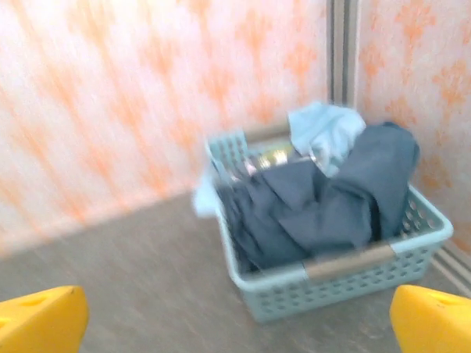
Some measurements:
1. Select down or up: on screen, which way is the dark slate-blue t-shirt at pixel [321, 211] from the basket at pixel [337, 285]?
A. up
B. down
A
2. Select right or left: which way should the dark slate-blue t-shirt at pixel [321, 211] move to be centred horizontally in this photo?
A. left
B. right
A
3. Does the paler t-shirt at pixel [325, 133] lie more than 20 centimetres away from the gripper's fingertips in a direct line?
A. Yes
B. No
A
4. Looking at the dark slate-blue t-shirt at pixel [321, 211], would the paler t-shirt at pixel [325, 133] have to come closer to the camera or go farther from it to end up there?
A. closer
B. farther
A
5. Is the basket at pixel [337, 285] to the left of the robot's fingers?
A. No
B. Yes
A
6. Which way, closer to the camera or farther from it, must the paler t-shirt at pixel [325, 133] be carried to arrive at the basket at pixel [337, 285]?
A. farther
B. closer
B
